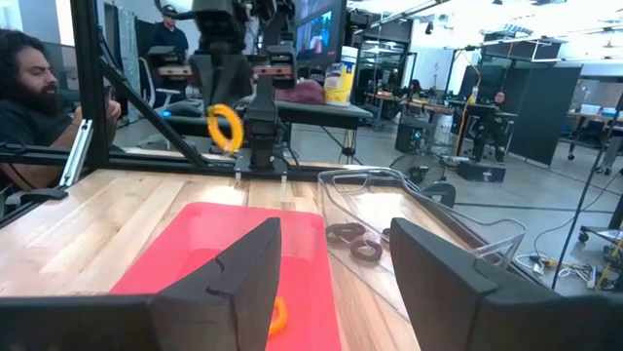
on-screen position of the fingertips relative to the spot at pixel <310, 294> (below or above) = above
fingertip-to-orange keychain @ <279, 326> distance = 26 cm
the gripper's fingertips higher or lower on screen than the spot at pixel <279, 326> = higher
